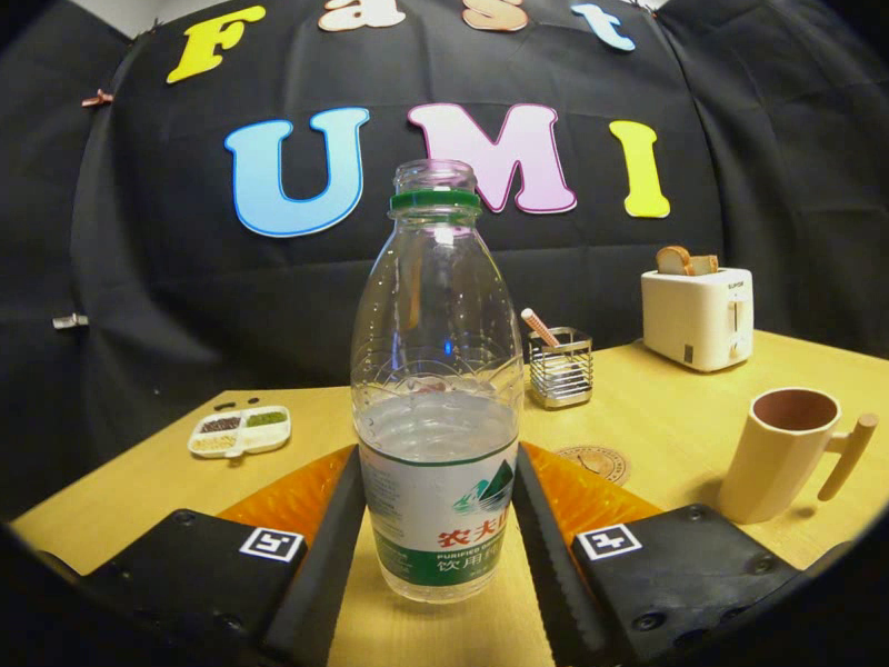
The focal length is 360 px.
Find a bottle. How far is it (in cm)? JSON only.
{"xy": [438, 365], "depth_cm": 10.4}
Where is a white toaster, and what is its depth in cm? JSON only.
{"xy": [695, 304], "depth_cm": 46.9}
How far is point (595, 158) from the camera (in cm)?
74.7
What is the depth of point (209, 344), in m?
0.657
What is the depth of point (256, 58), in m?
0.606
